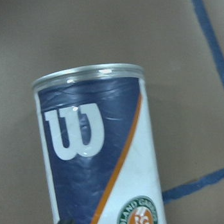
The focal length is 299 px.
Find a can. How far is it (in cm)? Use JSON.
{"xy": [98, 175], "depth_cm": 17.1}
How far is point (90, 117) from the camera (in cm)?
17.1
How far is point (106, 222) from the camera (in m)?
0.171
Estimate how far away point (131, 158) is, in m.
0.178
